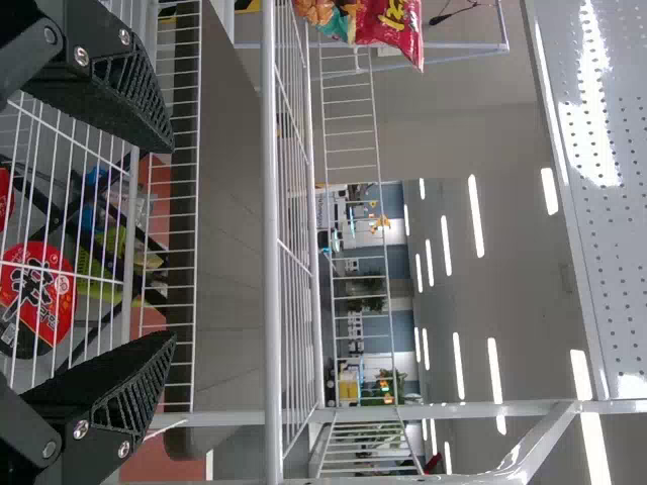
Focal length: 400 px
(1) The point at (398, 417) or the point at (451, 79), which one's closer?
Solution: That would be the point at (398, 417).
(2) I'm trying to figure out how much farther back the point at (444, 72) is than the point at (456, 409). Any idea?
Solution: Around 1.18 m, I think.
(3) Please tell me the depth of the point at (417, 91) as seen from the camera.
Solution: Close to 1.67 m.
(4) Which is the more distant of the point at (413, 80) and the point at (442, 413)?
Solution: It's the point at (413, 80).
